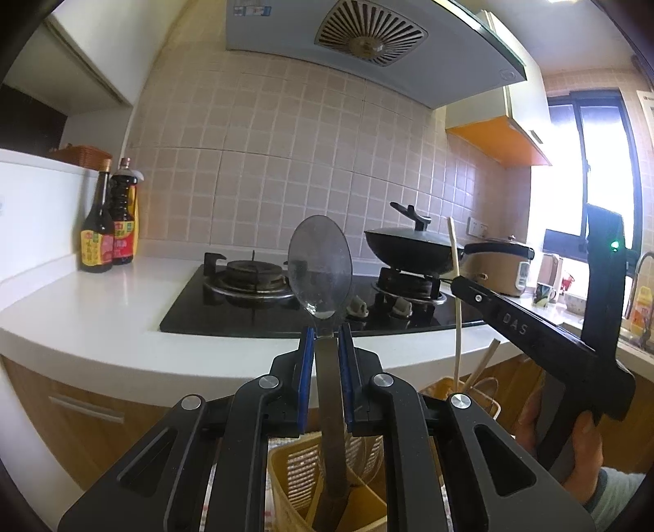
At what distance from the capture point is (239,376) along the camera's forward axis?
232 millimetres

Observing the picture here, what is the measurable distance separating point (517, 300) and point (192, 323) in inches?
44.91

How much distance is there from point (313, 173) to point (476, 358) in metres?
0.725

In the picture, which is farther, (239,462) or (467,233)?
(467,233)

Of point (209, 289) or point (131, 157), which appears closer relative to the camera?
point (209, 289)

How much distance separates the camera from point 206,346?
0.890 ft

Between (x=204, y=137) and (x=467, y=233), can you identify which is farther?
(x=467, y=233)

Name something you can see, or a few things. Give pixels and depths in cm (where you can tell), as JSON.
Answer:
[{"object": "black gas hob", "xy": [262, 315], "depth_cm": 39.4}, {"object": "chopstick", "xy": [454, 254]}, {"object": "yellow slotted utensil holder", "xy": [286, 467], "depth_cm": 12.1}, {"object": "metal spoon", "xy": [320, 268], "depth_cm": 14.7}, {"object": "white countertop", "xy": [102, 311]}]

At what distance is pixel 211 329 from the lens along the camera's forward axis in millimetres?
312

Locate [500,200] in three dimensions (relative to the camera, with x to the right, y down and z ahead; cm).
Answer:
(100.1, -41.1, 115.8)

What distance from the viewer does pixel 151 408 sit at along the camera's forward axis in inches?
8.05

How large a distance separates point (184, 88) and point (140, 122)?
0.187 metres

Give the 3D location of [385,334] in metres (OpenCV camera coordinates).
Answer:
(0.096, 0.103, 0.397)

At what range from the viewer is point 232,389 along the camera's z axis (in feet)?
0.749

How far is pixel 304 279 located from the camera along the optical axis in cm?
14.4

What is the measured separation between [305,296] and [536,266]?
1426 millimetres

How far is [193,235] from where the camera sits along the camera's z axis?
0.722m

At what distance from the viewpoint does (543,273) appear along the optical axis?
971 millimetres
